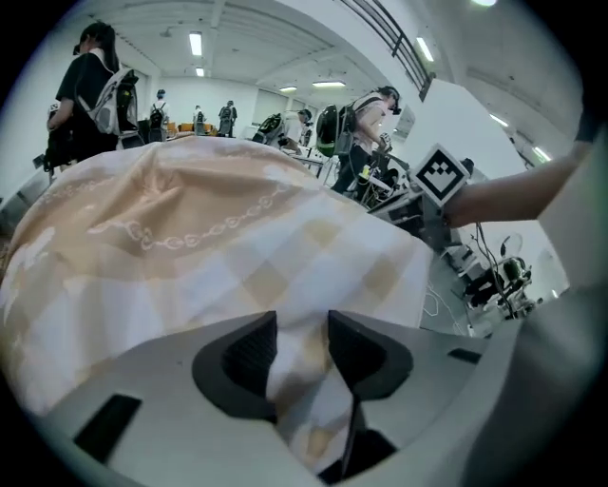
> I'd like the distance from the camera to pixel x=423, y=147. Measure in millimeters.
2432 millimeters
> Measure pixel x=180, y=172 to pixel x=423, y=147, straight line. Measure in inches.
171.4 inches
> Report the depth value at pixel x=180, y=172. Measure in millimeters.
195 millimeters
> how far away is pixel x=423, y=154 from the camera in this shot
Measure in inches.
97.4 inches
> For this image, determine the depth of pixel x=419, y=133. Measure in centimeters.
240.2 centimeters
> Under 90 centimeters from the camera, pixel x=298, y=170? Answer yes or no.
yes
